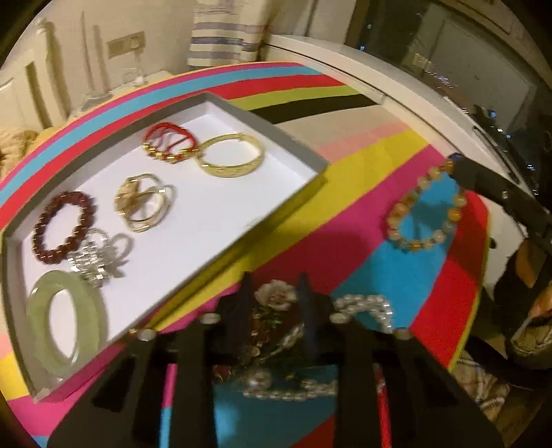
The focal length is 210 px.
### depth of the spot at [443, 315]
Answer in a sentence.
The distance between the lens and the spot at [443, 315] is 13.4 cm.

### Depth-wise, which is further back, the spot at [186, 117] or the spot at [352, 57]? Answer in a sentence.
Between the spot at [186, 117] and the spot at [352, 57], the greater distance from the camera belongs to the spot at [352, 57].

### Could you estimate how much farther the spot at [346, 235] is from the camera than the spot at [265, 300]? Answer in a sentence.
The additional distance from the camera to the spot at [346, 235], beyond the spot at [265, 300], is 4.5 cm.

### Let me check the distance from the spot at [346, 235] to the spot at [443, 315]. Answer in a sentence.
The Euclidean distance from the spot at [346, 235] to the spot at [443, 315] measures 12.1 cm.

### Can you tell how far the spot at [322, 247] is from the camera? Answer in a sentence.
The z-distance from the camera to the spot at [322, 247] is 15.2 cm.

